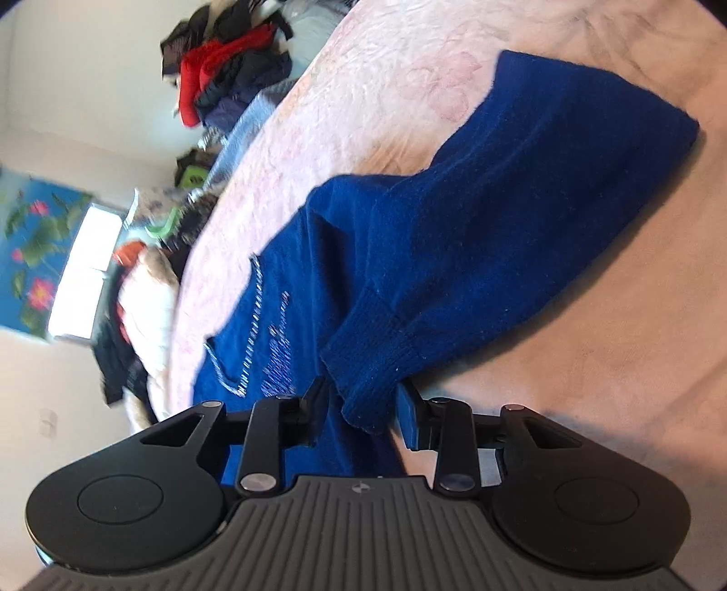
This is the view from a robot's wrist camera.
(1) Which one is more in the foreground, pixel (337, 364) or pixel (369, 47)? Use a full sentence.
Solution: From the camera's viewpoint, the closer of pixel (337, 364) and pixel (369, 47) is pixel (337, 364).
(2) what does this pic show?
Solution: A gripper's black jaws are over a blue knitted garment spread on a pale surface, with piles of clothes in the background.
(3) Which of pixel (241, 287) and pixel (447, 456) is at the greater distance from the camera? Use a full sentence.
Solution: Between pixel (447, 456) and pixel (241, 287), the one that lies farther from the camera is pixel (241, 287).
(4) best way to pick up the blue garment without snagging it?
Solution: Pinch a raised fold of the fabric gently and lift slowly so the knit doesn't stretch or catch.
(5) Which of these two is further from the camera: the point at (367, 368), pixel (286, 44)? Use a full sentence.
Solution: Seen from the camera, of the point at (367, 368) and pixel (286, 44) the further one is pixel (286, 44).
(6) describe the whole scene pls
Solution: The view is tilted, with a dark two-jaw gripper along the bottom edge and a dark blue garment lying on a pale pinkish-beige surface. The garment has light decorative stitching or trim near one end. Blurry heaps of mixed clothing, pale walls and a blue panel with pink flowers are in the background.
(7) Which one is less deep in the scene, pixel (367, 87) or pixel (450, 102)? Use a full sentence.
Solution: For pixel (367, 87) versus pixel (450, 102), closer to the camera is pixel (450, 102).
